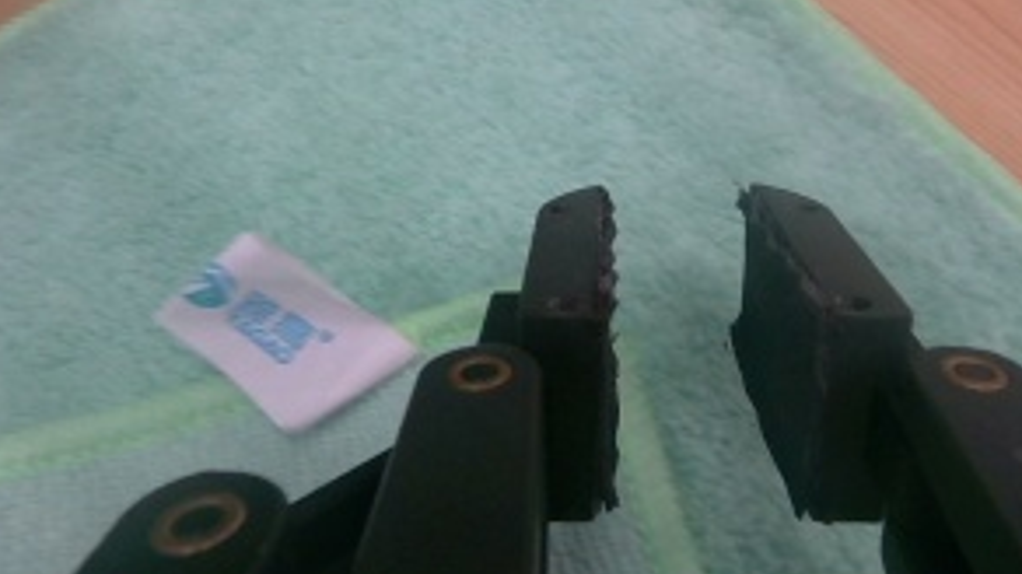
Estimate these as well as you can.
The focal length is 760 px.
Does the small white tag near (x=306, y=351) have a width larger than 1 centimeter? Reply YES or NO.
YES
